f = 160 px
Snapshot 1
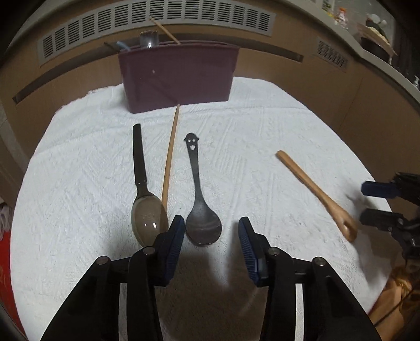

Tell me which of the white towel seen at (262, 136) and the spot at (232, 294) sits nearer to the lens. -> The spot at (232, 294).
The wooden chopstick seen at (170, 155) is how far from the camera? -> About 6.8 in.
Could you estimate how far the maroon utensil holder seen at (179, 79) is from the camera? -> About 8.1 in.
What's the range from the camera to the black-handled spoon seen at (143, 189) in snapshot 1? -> About 5.5 in.
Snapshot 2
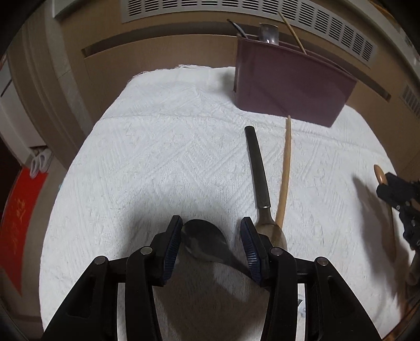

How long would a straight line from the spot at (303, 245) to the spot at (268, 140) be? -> About 4.8 in.
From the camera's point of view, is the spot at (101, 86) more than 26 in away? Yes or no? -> No.
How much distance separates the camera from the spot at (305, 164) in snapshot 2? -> About 6.5 in.
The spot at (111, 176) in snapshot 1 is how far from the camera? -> About 5.8 in.
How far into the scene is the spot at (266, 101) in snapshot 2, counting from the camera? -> About 7.8 in.
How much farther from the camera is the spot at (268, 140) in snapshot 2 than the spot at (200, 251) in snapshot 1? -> 2.7 in.
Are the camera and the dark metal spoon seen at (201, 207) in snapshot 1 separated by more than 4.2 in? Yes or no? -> Yes.
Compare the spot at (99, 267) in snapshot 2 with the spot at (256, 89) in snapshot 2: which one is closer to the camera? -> The spot at (99, 267) in snapshot 2.
